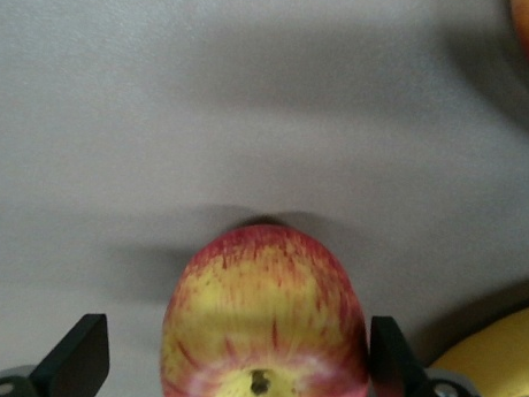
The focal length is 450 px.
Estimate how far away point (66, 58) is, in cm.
17.1
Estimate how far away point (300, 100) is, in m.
0.17
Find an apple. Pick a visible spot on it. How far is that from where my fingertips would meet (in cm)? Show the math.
Where the fingertips would meet: at (239, 340), depth: about 16.4 cm
Apple: at (265, 348), depth: about 12.9 cm
Forward = object depth - fingertip depth = 12.9 - 16.4 = -3.5 cm
Right of the fingertips: about 1.0 cm
Down from the fingertips: about -1.1 cm
Total distance = sqrt(forward^2 + right^2 + down^2) = sqrt((-3.5)^2 + 1.0^2 + (-1.1)^2) = 3.8 cm
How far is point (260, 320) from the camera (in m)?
0.13
